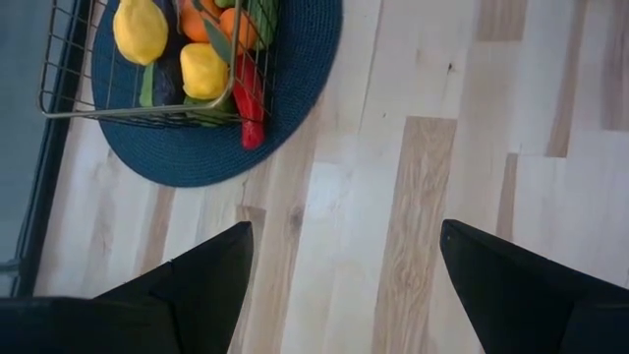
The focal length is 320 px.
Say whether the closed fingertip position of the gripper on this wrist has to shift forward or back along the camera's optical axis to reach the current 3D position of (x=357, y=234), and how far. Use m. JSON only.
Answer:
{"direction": "forward", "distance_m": 0.206}

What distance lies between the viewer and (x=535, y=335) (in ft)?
0.22

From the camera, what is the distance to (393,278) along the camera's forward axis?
29.9 cm

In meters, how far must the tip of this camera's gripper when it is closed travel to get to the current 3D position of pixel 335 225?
0.22

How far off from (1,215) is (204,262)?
63.3 centimetres

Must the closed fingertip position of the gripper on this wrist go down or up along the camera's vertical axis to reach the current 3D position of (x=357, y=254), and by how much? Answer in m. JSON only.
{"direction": "down", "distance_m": 0.053}

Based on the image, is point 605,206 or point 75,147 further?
point 75,147

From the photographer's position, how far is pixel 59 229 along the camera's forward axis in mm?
464

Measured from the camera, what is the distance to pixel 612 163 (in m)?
0.25

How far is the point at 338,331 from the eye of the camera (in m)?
0.31

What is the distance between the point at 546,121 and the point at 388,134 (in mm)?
134

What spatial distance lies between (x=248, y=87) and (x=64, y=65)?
35.1 cm

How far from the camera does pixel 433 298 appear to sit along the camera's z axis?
0.936 feet

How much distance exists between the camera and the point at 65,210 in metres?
0.46

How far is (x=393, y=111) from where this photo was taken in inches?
12.45

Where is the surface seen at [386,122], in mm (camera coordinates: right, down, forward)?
(69, -58, 317)

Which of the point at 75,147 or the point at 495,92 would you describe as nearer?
the point at 495,92

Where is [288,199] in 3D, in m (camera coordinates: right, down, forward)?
(-0.031, 0.020, 0.345)

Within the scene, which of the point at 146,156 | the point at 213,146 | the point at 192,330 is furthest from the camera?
the point at 146,156

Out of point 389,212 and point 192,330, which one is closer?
point 192,330

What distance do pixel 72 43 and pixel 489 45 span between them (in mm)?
568

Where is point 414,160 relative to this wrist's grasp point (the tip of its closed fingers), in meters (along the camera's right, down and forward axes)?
(0.082, -0.038, 0.195)

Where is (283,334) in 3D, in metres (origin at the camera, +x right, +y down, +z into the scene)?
(-0.035, 0.160, 0.329)

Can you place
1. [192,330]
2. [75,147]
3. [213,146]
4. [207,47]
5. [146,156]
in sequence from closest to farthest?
1. [192,330]
2. [207,47]
3. [213,146]
4. [146,156]
5. [75,147]

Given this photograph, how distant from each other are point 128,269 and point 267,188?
226mm

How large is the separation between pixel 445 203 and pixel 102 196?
0.44m

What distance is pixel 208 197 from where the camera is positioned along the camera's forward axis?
0.38 meters
